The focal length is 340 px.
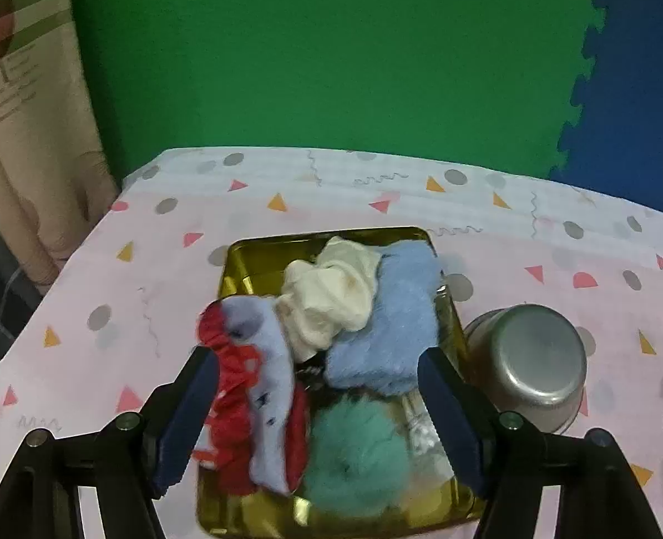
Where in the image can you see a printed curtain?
(5, 117)

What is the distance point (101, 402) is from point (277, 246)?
0.215m

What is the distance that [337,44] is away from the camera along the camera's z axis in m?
0.365

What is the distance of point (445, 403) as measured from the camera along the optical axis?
0.091m

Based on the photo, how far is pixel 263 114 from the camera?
18.04 inches

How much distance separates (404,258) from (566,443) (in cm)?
15.7

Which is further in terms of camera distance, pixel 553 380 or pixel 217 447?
pixel 553 380

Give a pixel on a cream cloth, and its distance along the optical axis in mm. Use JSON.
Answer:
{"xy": [329, 294], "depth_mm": 183}

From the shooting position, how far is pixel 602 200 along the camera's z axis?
38.2 cm

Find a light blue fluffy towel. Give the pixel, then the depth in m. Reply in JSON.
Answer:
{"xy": [386, 324], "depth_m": 0.183}

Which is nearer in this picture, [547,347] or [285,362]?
[285,362]

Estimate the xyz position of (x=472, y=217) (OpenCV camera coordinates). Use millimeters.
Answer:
(163, -59, 368)

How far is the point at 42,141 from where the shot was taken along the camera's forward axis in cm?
31.6

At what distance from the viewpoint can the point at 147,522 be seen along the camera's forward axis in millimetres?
44

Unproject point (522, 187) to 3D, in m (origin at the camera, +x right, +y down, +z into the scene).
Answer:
(0.258, -0.108, 0.400)

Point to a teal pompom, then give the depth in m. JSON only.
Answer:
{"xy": [357, 458], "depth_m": 0.158}

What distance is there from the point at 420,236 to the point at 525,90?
0.272 metres

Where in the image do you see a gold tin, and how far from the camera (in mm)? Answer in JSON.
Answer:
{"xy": [247, 530], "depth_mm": 175}

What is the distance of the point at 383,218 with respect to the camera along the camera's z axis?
1.223 feet

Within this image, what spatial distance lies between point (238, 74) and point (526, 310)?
46.1 centimetres

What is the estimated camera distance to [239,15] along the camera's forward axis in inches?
13.89

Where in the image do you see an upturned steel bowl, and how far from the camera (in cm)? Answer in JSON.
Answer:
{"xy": [529, 359], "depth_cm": 21.2}

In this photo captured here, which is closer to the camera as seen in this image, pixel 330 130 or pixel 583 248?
pixel 583 248
